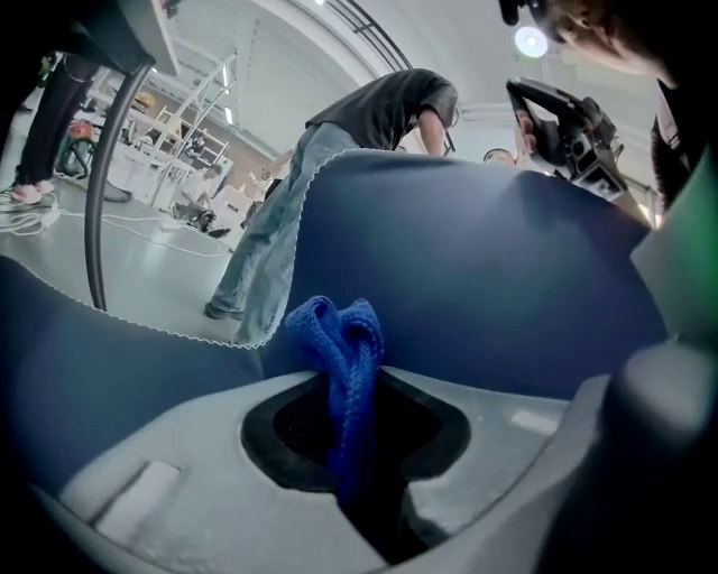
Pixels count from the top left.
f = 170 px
Prompt: Estimate the real-world distance between the point at (349, 213) and the point at (392, 167). Measure in cm.
Response: About 6.6 centimetres.

Prompt: Tell me the distance from the viewpoint to the point at (352, 293). Measure in cm.
Response: About 14.4 centimetres.

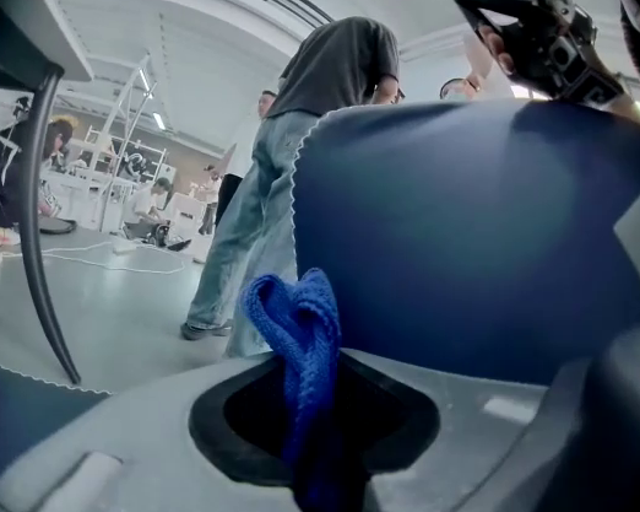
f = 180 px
Prompt: Estimate the real-world distance between the point at (168, 350) and the point at (175, 209). Measure in cm.
Response: About 335.8 centimetres.

Prompt: Tell me the distance from the viewpoint to the point at (168, 350). Measure in cm.
Response: About 51.9 centimetres.

